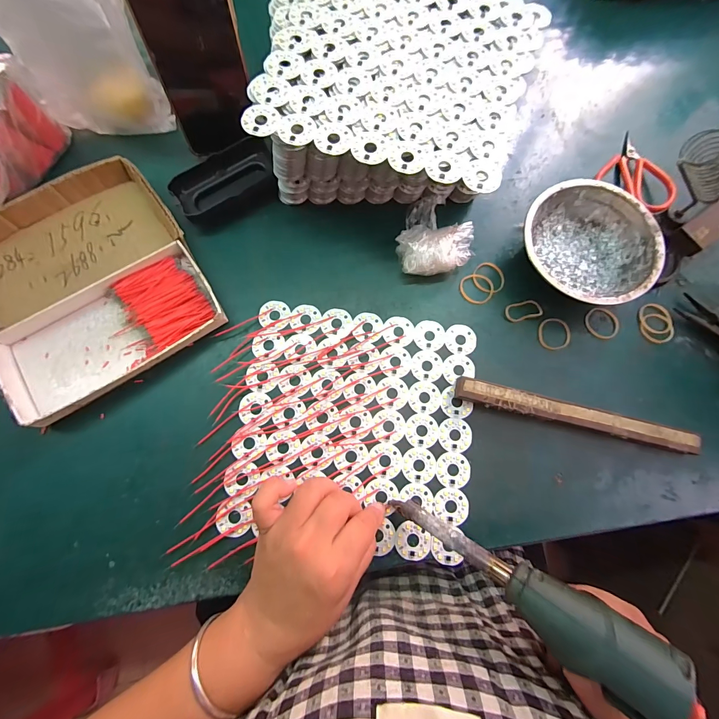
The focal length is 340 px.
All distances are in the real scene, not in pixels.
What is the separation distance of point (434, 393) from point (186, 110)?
1.493 feet

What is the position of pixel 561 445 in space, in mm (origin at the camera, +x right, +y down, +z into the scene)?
(186, 79, 309)

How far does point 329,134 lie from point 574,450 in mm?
347

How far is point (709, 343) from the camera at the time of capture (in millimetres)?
328

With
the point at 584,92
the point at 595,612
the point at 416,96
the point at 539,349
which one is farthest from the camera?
the point at 584,92

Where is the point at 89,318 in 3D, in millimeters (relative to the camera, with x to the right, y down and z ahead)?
(-258, -39, 321)

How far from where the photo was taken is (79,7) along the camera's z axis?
0.847 feet

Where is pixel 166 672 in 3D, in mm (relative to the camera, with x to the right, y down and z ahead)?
(-128, 208, 224)

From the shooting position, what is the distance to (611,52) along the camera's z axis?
17.18 inches

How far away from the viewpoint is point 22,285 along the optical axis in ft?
1.058

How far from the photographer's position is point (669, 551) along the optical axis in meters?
0.686

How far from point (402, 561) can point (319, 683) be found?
104 millimetres

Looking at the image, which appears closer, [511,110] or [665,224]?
[511,110]

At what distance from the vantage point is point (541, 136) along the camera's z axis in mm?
390

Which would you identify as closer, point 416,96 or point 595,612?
point 595,612

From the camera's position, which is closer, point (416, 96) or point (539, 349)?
point (416, 96)

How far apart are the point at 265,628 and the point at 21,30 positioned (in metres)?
0.503

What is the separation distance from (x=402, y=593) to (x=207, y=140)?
0.551 metres

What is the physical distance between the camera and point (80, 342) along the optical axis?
0.315 metres

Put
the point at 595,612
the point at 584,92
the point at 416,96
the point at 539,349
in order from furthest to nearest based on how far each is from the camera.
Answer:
the point at 584,92, the point at 539,349, the point at 416,96, the point at 595,612

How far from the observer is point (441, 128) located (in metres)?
0.278

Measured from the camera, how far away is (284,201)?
36.1 centimetres

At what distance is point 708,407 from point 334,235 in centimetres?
39.7
